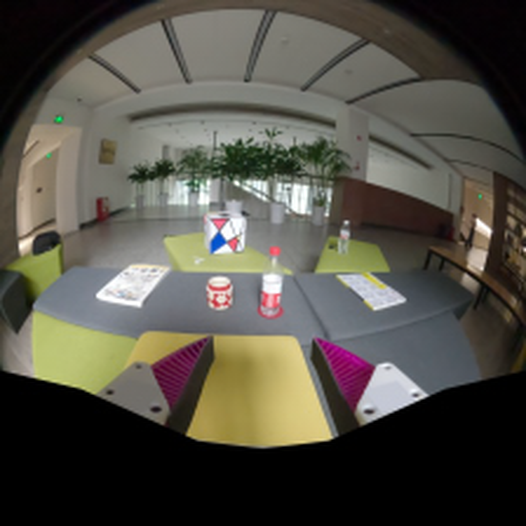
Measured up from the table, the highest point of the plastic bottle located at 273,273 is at 22.6 centimetres.
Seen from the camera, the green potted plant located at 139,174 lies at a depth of 504.9 centimetres.
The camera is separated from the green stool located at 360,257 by 134.3 centimetres.
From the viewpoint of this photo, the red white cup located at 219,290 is 65.9 centimetres away.
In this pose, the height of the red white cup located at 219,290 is 8.9 centimetres.
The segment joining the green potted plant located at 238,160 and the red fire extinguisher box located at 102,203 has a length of 357.1 centimetres.
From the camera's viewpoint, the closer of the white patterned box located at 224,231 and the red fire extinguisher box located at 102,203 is the white patterned box.
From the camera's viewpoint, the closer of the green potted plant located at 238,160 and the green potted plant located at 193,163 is the green potted plant located at 238,160.
